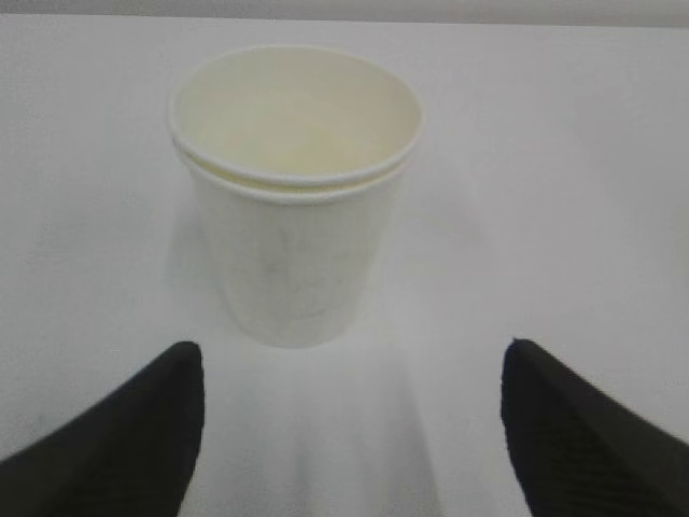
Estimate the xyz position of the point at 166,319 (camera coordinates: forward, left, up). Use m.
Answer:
(0.189, 0.063, -0.028)

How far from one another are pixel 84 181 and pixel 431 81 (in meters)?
0.21

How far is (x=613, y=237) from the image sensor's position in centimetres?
23.9

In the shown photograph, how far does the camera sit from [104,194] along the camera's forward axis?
0.766 feet

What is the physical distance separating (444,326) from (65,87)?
9.49 inches

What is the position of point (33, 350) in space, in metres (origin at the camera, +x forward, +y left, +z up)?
(0.176, 0.102, -0.036)

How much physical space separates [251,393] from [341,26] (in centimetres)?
28.9

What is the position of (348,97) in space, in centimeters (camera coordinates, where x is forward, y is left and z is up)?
(17.1, -0.1, 4.6)

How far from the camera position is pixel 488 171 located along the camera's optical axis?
0.27m

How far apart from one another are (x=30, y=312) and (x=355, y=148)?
0.415 feet

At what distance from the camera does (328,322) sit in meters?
0.18

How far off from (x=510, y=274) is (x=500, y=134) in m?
0.11

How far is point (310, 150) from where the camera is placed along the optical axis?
0.590ft

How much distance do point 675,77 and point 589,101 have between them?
0.275 feet

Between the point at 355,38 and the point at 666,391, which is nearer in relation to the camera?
the point at 666,391

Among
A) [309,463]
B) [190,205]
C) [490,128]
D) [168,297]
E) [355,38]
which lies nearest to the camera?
[309,463]

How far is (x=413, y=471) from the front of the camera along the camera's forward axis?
15.7 cm

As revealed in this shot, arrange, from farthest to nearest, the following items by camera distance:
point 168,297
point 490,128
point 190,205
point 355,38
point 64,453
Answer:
point 355,38 > point 490,128 > point 190,205 > point 168,297 > point 64,453

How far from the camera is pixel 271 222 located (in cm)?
13.3

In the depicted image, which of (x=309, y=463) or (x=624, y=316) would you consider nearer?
(x=309, y=463)

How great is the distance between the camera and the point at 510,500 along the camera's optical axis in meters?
0.15

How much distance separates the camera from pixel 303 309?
16.7cm

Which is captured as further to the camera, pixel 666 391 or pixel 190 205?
pixel 190 205
